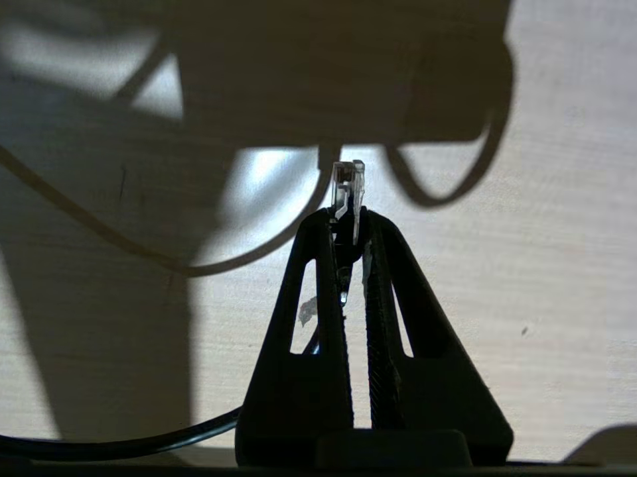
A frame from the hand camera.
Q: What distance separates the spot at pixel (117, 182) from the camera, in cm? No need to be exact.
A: About 18 centimeters
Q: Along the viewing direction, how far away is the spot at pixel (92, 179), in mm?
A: About 181 millimeters
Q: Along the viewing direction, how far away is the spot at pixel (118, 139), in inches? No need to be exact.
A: About 7 inches
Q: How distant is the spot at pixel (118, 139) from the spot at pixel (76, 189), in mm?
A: About 30 millimeters
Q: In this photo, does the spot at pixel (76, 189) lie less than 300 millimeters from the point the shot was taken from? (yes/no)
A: Yes
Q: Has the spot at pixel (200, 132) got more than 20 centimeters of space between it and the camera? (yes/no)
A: No
